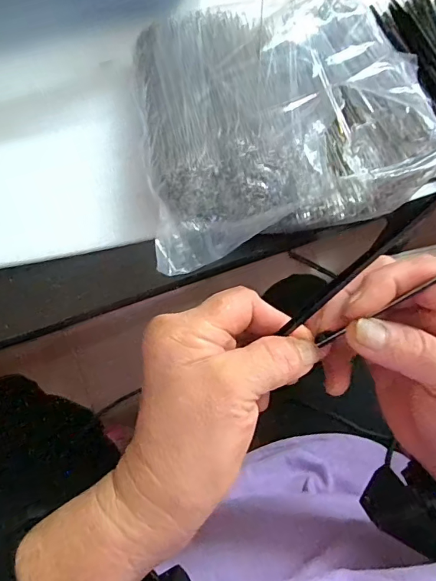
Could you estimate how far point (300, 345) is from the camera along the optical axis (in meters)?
0.229

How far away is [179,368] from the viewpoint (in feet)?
0.645

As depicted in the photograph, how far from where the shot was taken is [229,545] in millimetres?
308

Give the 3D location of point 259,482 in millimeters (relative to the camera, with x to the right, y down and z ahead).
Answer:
(39, 180, 424)

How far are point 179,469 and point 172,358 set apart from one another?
46mm

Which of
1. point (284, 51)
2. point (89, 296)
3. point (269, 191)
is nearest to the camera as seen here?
point (269, 191)

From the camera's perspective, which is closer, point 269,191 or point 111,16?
point 269,191

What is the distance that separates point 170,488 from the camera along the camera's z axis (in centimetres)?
18.8

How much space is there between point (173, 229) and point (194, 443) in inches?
6.50

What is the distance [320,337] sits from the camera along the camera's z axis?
23.8cm

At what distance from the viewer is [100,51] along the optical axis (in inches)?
15.96

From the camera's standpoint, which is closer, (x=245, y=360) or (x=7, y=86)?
(x=245, y=360)

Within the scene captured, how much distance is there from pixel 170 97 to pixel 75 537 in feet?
0.959

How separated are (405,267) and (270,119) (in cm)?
16.1

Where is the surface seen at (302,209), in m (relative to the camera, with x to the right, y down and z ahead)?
(0.060, -0.057, 0.318)

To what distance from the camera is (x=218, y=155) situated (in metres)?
0.306

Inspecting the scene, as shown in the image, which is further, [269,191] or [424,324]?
[269,191]

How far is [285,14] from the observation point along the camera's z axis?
0.364 m

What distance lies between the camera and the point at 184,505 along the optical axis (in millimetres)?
188

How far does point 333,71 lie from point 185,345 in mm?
264

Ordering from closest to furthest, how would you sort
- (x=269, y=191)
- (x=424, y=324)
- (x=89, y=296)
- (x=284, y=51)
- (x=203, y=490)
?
1. (x=203, y=490)
2. (x=424, y=324)
3. (x=269, y=191)
4. (x=284, y=51)
5. (x=89, y=296)

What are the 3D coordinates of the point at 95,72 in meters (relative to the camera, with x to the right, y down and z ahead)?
(-0.115, -0.203, 0.415)

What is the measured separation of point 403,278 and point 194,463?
5.13 inches
